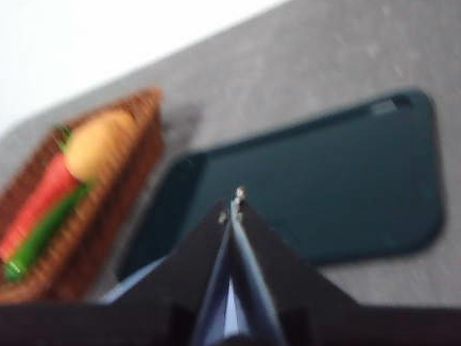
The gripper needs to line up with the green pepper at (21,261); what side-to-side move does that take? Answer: left 0.193 m
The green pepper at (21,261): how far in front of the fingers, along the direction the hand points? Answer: 0.262 m
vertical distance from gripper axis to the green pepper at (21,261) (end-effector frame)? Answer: down 0.210 m
